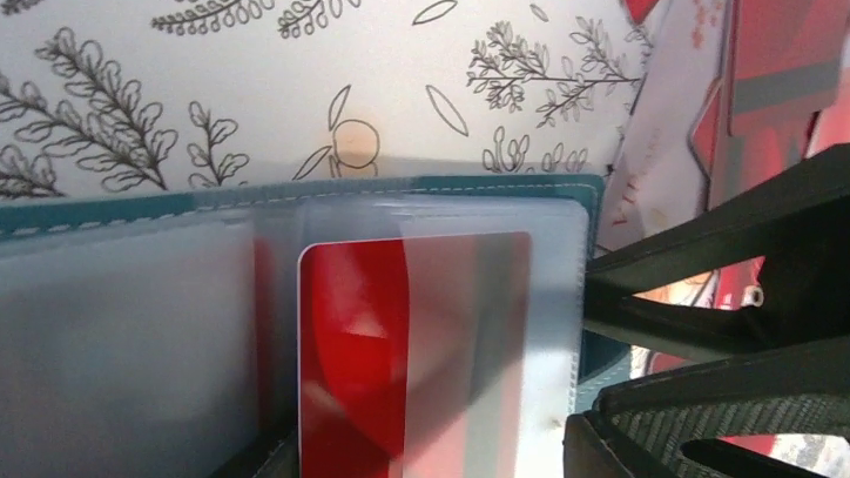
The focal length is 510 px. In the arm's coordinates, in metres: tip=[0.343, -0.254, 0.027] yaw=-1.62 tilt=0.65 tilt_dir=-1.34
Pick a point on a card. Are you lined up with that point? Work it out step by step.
Card: pixel (411, 302)
Going straight down, the gripper lands at: (430, 423)
Error right in the image ≈ -0.003 m
Error up in the image ≈ 0.027 m
Image right, in the arm's axes = (cos(yaw), sin(yaw)) = (cos(-1.62), sin(-1.62)) = (-0.049, -0.999)
Image up, in the arm's axes = (-sin(yaw), cos(yaw)) = (0.999, -0.049)
Move = error right · image right + error up · image up = -0.003 · (-0.049, -0.999) + 0.027 · (0.999, -0.049) = (0.027, 0.002) m
Target = tip + move = (0.343, -0.254) + (0.027, 0.002) = (0.370, -0.252) m
Distance to move = √(0.027² + 0.002²) = 0.027 m
Lined up (within 0.02 m)? 0.027 ≥ 0.02, so no
